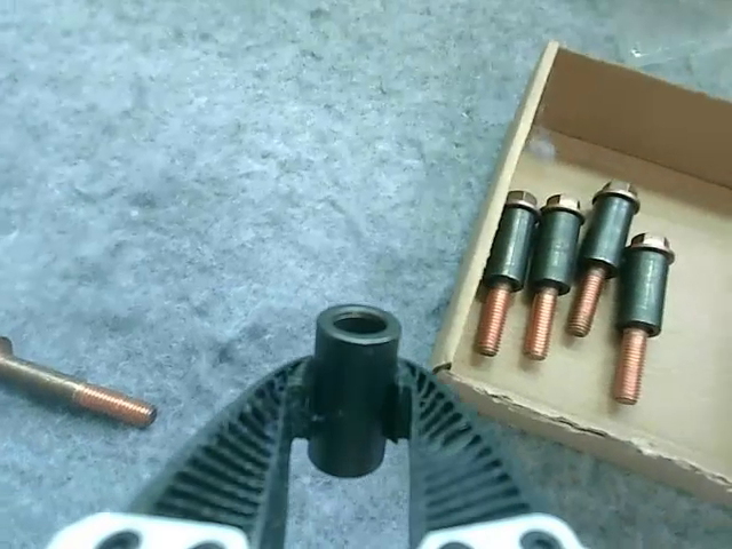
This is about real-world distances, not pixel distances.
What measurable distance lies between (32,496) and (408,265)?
0.170 m

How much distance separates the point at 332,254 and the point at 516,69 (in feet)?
0.486

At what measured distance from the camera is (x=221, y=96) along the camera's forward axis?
0.855ft

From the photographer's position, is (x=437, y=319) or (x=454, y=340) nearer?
(x=454, y=340)

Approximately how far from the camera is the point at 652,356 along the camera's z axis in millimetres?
220

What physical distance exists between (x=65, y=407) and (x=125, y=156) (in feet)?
0.382

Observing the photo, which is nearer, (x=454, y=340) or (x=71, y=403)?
(x=454, y=340)

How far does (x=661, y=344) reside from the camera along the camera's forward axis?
222 mm

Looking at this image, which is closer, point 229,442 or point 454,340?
point 229,442

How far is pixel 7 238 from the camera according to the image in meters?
0.226

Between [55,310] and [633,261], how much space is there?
245mm

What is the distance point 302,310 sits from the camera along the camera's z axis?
22.0 centimetres

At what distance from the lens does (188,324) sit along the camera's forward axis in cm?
21.6

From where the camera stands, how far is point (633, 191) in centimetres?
23.0

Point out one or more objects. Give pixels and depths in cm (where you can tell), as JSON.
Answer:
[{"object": "upright black sleeve", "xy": [357, 356], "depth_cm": 11.3}, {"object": "cardboard box", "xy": [525, 137]}]

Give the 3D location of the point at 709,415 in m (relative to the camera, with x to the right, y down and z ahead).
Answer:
(0.135, 0.058, 0.212)

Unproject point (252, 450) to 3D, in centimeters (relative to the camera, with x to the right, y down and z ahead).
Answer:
(-2.3, 3.1, 9.3)

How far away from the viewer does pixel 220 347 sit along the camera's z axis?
213 millimetres
